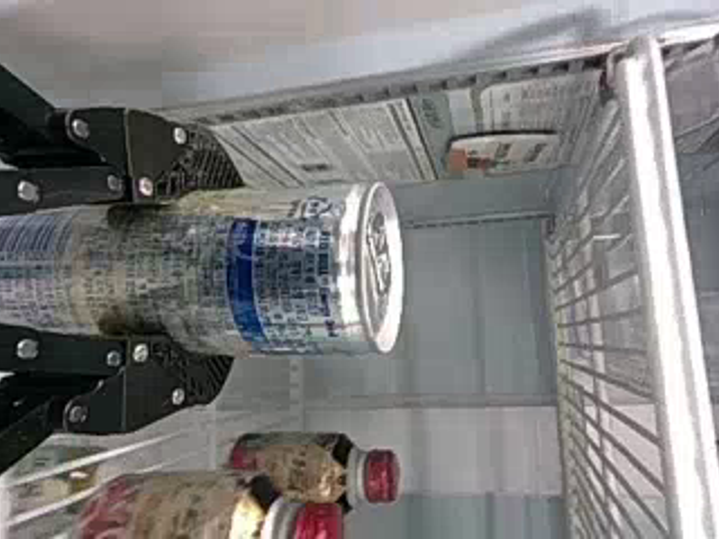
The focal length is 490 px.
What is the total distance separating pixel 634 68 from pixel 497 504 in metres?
0.444

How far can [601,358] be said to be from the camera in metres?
0.302

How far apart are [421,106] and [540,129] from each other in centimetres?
8.1

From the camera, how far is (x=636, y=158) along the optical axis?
0.165 meters

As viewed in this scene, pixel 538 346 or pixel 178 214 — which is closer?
pixel 178 214

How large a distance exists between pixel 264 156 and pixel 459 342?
11.71 inches

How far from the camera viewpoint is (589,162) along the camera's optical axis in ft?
0.924

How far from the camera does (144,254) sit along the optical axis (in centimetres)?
14.7

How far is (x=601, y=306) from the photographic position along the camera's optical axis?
0.295 metres

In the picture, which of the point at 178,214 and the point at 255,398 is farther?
the point at 255,398

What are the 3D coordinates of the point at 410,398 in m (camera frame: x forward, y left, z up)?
(0.525, -0.055, -0.139)

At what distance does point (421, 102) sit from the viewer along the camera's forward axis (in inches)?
9.97

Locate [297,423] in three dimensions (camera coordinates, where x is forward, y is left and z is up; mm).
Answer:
(529, 65, -165)

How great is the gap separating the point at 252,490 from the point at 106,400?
0.483 ft

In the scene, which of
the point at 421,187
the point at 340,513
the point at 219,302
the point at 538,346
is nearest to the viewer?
the point at 219,302

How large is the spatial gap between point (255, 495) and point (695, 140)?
0.337 m

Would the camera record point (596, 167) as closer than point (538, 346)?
Yes

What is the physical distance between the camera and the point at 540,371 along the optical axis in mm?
488

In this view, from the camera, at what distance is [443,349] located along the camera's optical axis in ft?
1.705

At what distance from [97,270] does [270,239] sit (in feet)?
0.177

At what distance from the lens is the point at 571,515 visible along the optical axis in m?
0.438

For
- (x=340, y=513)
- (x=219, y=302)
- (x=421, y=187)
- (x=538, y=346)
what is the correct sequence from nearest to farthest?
(x=219, y=302), (x=340, y=513), (x=421, y=187), (x=538, y=346)

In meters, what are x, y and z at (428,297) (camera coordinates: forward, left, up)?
(0.530, -0.075, -0.031)
